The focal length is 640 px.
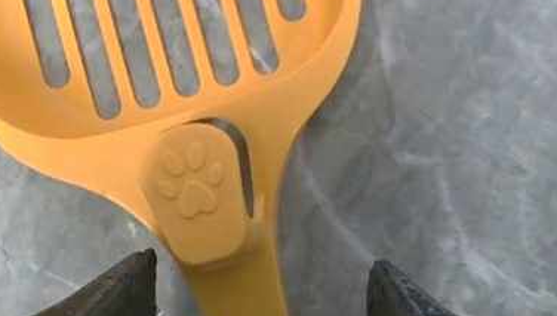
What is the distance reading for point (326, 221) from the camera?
0.17 meters

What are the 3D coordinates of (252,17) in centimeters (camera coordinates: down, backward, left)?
(-3.8, -17.7, 0.7)

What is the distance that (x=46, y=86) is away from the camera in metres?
0.17

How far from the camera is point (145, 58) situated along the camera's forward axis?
176 mm

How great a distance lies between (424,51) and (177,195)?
8.5cm

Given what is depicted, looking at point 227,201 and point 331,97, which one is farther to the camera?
point 331,97

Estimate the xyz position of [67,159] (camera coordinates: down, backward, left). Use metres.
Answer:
(0.000, -0.144, 0.047)

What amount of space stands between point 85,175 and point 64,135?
0.01 metres

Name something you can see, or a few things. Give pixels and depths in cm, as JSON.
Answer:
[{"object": "orange slotted scoop", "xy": [188, 181], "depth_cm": 12.7}]

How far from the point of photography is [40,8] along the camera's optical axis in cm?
17.7

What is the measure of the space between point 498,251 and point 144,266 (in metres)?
0.09

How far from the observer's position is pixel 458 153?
172 mm

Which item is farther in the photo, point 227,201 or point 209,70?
point 209,70

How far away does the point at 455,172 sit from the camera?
171 mm

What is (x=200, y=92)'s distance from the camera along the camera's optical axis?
17.3 centimetres

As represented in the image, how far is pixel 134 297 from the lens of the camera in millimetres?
126
